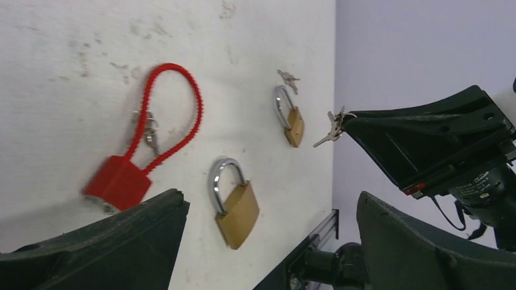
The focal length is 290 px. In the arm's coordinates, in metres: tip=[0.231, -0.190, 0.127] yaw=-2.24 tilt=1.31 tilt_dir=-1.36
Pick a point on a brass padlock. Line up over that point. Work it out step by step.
Brass padlock: at (238, 209)
Going straight down, the gripper lands at: (127, 185)
Offset right in the image ≈ 0.149 m
Offset up in the image ≈ -0.044 m
Image right, in the arm's axes = (cos(yaw), sin(yaw)) = (cos(-2.24), sin(-2.24)) = (-0.620, -0.784)
Image up, in the arm's axes = (-sin(yaw), cos(yaw)) = (0.784, -0.620)
Move = offset right * image right + offset up * image up = 0.149 * (-0.620, -0.784) + (-0.044) * (0.784, -0.620) = (-0.127, -0.090) m
Target = tip + move = (0.231, -0.190) + (-0.127, -0.090) = (0.104, -0.280) m
Distance to move = sqrt((-0.127)^2 + (-0.090)^2) = 0.156 m
Lined up before moving (within 0.02 m)? 0.156 >= 0.02, so no
